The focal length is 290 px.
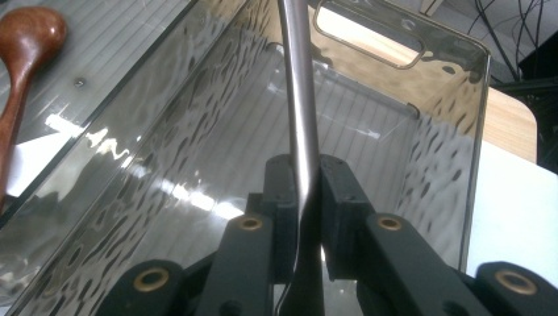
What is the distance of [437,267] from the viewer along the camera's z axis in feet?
0.181

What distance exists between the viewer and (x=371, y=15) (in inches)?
7.98

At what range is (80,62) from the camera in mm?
218

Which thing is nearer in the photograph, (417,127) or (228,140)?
(228,140)

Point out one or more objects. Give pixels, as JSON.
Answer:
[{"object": "metal handle", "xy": [299, 119]}]

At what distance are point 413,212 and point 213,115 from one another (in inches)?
5.87

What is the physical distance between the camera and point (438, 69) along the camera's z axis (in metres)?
0.213

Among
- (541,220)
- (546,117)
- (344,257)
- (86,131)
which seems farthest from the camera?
(546,117)

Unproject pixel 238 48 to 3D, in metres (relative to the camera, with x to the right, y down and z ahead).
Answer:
(-0.026, -0.073, 0.190)

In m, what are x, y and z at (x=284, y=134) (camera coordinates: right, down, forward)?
(0.005, -0.018, 0.225)

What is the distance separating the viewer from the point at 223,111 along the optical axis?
0.211 metres

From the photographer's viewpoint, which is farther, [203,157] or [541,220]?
[541,220]

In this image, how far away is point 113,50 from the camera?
227 mm

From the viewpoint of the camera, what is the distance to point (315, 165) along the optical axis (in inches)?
3.65

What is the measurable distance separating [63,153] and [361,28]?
204 mm

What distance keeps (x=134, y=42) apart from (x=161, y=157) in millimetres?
140

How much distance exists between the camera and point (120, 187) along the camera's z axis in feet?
0.404

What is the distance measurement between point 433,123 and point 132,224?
218 mm
